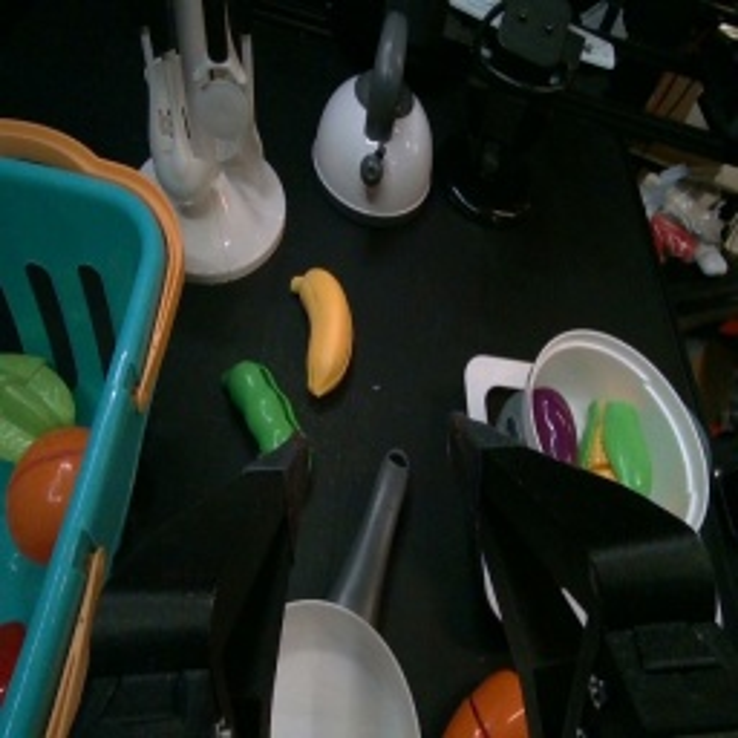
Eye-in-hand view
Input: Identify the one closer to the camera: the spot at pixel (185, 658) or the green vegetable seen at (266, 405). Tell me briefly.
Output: Going with the spot at pixel (185, 658).
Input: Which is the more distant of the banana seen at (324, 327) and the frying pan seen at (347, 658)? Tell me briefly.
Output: My answer is the banana.
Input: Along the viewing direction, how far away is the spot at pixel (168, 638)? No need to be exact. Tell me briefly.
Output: Close to 69 millimeters.
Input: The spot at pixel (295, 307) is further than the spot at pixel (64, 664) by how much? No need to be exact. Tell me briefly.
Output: 202 millimeters behind.
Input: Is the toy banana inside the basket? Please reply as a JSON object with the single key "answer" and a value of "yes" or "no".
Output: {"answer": "no"}
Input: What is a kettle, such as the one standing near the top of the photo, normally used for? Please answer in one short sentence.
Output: A kettle is normally used for boiling water.
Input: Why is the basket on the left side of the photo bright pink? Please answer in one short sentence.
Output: The basket is not pink; it is teal with an orange rim.
